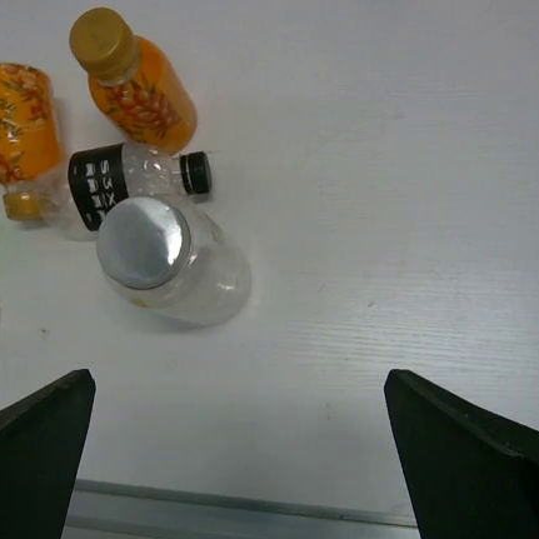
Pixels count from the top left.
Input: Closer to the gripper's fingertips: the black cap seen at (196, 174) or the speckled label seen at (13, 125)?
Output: the black cap
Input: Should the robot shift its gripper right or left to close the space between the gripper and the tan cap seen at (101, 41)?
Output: left
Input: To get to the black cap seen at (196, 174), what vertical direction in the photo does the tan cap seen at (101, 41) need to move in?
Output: down
